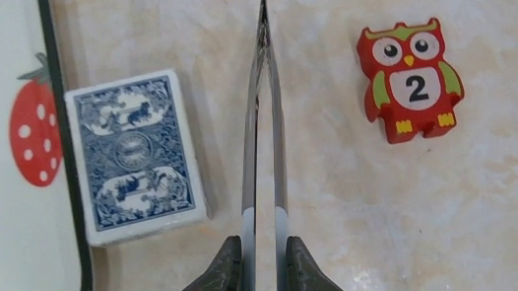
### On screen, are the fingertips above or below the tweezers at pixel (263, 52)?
Below.

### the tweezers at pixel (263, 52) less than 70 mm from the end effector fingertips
Nope.

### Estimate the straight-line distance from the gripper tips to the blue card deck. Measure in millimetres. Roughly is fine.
112

